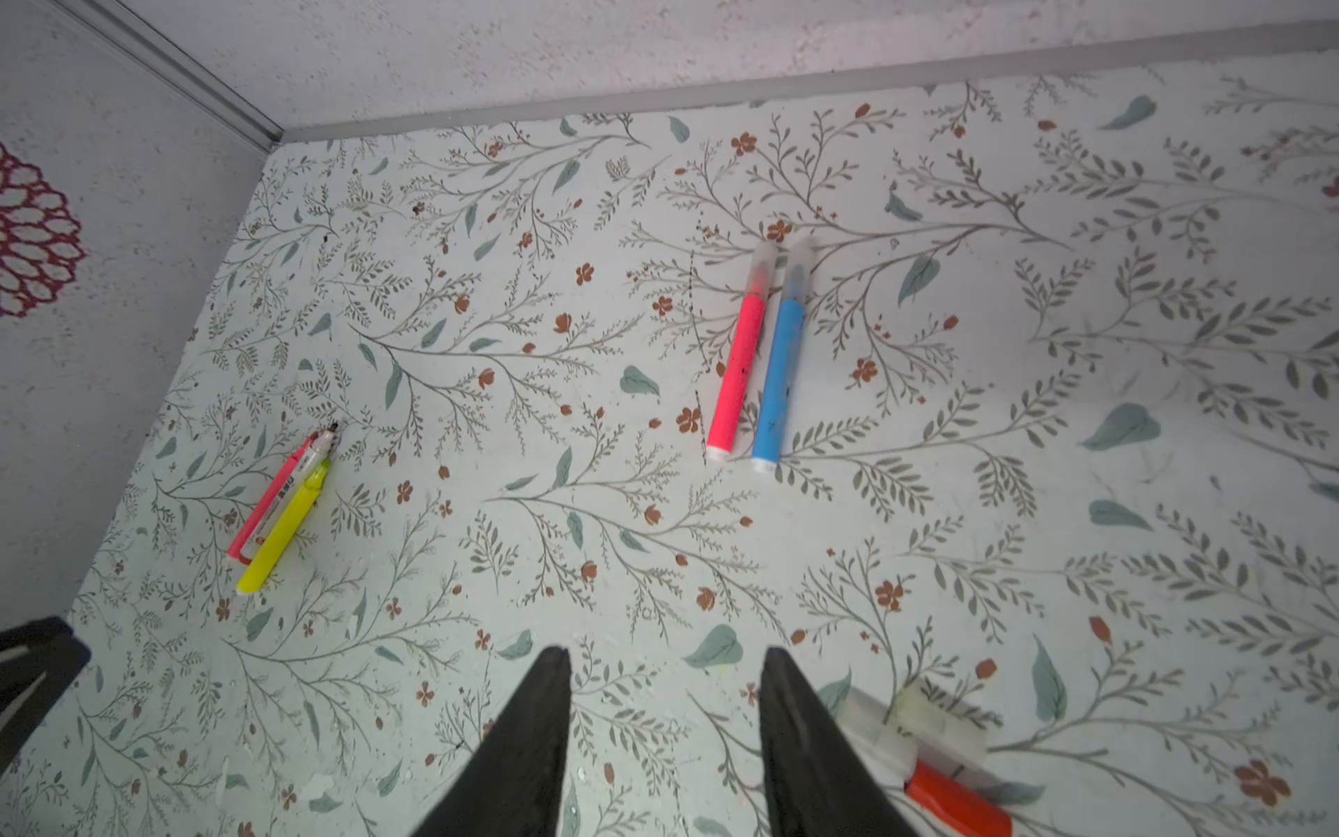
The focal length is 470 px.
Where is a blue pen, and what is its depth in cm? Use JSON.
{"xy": [788, 338], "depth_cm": 27.9}
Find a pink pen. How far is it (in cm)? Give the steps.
Position in the image: (764, 257)
Endpoints: (716, 461), (769, 244)
Size in pixels = √((769 - 716)² + (461 - 244)²) = 223 px
True size ≈ 13.6 cm
Depth = focal length × true size / size in pixels = 470 × 13.6 / 223 = 28.7 cm
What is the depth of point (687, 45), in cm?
37.2
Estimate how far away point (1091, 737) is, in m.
0.20
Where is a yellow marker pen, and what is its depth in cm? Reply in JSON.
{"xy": [262, 565], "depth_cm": 38.6}
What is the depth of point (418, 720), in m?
0.31
